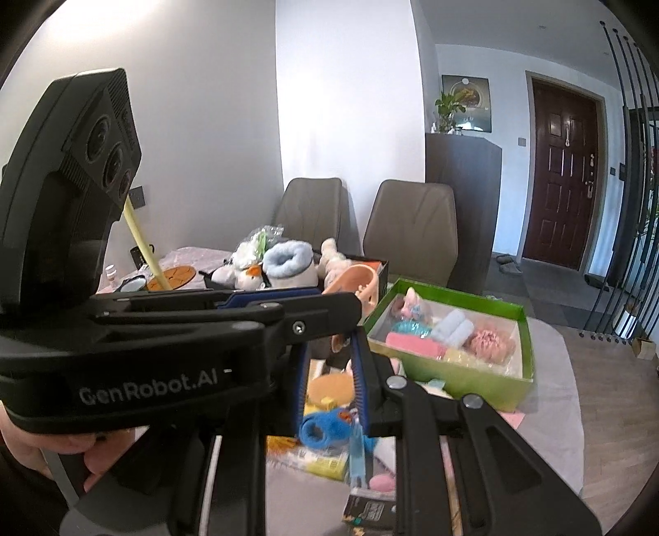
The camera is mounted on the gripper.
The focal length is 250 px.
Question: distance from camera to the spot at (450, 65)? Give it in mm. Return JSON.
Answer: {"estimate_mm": 1675}

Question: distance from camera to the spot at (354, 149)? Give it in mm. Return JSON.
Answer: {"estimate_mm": 1231}

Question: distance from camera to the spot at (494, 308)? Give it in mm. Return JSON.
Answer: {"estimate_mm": 405}

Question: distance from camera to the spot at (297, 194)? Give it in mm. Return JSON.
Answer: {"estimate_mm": 1419}

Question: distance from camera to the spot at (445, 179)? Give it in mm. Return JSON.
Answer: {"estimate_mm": 1084}

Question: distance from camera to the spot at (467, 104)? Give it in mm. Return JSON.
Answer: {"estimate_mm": 1803}

